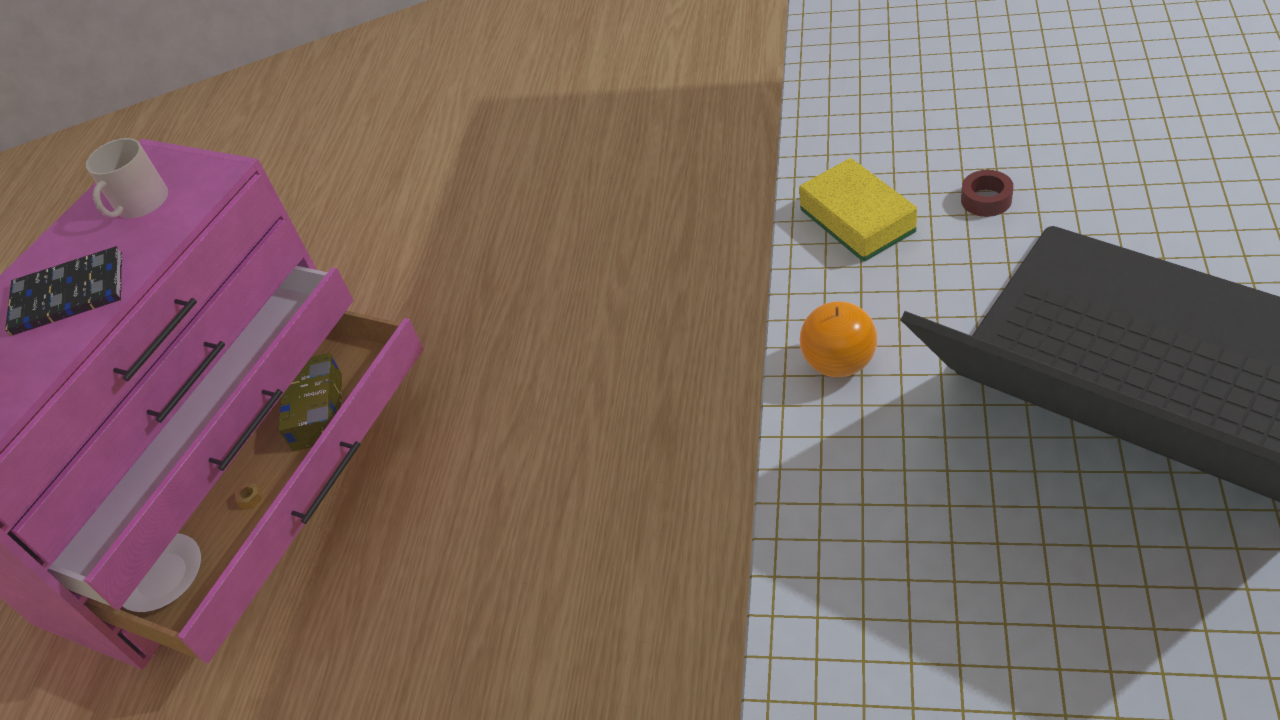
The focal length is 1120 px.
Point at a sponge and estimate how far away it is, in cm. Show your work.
Pixel: (858, 209)
Opposite edges: (819, 175), (898, 241)
Size in pixels = sqrt((898 - 819)^2 + (241 - 175)^2) = 103 px
Actual size: about 11.0 cm
Distance from the camera = focal length * actual size / size in pixels = 1120 * 11.0 / 103 = 119.6 cm
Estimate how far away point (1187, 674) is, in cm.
79.3
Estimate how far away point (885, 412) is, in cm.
98.4
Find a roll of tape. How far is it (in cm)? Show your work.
Pixel: (985, 202)
Opposite edges: (961, 193), (1012, 193)
Size in pixels = 1012 - 961 = 51 px
Actual size: about 4.9 cm
Distance from the camera = focal length * actual size / size in pixels = 1120 * 4.9 / 51 = 107.6 cm
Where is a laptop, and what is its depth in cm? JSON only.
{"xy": [1136, 351], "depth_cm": 96.8}
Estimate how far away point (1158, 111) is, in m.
1.182
